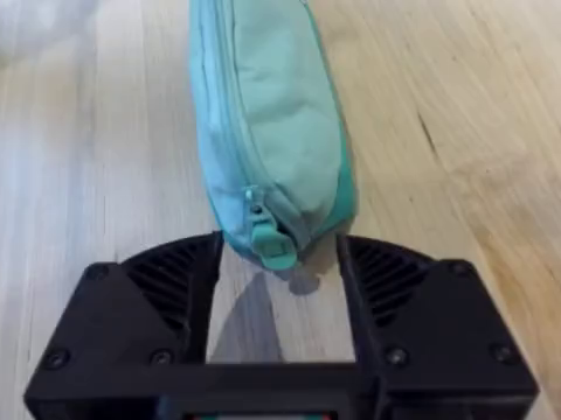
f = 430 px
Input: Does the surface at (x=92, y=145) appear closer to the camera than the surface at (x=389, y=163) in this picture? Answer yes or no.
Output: No
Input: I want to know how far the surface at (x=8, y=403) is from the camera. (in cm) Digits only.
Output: 25.7
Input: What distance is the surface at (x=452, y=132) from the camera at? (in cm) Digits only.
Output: 25.4
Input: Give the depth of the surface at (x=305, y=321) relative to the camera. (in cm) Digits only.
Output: 23.1
